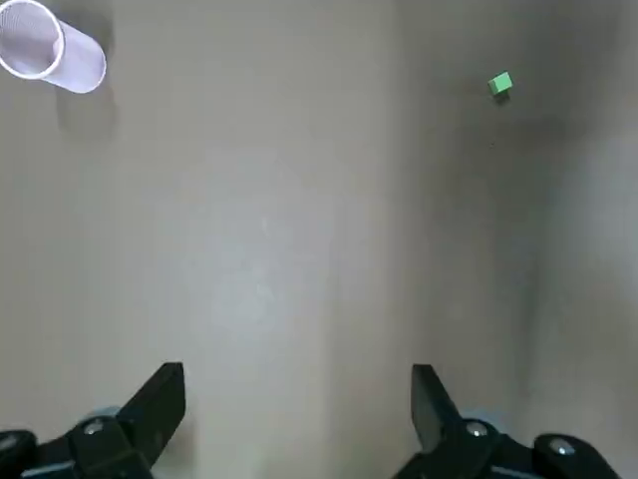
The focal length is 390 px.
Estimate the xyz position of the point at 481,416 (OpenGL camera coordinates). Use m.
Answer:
(0.261, -0.277, -0.621)

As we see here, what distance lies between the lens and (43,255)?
0.612 metres

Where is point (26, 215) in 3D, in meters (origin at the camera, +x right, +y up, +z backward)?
(-0.463, 0.047, -0.602)

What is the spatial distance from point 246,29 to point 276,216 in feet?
0.880

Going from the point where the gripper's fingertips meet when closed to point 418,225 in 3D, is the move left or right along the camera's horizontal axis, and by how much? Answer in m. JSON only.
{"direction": "right", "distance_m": 0.154}

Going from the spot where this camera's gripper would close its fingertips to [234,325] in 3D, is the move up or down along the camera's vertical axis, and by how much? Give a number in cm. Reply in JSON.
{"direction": "down", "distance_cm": 7.8}

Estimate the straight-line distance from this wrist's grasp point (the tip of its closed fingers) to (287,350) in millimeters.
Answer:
479

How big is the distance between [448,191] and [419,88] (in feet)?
0.500

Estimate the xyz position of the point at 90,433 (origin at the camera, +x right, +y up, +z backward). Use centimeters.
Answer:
(-5.7, -4.6, -9.4)

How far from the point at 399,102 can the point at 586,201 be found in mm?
311

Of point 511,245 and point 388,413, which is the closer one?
point 511,245

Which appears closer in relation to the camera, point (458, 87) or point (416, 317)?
point (458, 87)

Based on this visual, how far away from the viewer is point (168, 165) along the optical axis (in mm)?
580

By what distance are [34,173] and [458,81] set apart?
0.649 meters

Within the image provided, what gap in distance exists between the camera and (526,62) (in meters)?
0.535

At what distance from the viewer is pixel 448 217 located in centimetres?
57.4

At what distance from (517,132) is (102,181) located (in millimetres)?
622

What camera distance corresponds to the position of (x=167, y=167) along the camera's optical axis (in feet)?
1.906

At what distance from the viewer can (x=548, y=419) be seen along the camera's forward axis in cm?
61.7

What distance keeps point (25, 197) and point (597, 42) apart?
2.848 ft

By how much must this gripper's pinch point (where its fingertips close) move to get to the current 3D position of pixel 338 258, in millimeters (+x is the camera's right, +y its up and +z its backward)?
(35, 29, -435)

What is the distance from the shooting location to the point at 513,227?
0.572 m

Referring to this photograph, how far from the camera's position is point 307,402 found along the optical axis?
631mm

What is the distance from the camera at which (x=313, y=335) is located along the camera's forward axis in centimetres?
61.3
